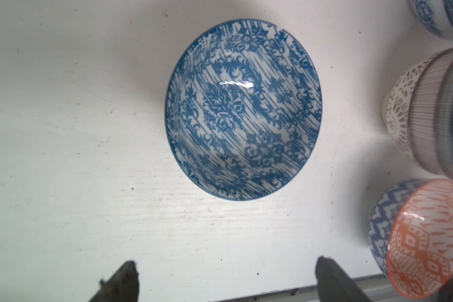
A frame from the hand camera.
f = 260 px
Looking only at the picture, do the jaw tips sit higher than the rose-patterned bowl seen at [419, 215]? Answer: no
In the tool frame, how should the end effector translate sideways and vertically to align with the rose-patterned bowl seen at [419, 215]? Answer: 22.4 cm to the right / 14.1 cm down
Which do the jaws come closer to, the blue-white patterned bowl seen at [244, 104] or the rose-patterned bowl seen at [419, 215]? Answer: blue-white patterned bowl
